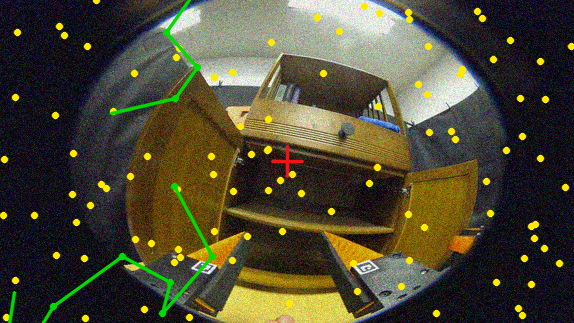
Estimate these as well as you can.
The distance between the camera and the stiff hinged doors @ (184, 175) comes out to 0.17m.
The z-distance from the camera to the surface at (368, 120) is 0.44m.
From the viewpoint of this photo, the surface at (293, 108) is 0.40m away.
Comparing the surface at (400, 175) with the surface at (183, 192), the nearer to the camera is the surface at (183, 192).
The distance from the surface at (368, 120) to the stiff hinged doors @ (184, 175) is 0.55m.
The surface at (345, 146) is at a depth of 0.37m.
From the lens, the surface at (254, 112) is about 0.40m away.
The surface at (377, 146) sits 0.38m from the camera.
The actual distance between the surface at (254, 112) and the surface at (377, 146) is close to 0.40m.
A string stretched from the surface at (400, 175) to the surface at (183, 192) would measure 0.57m.
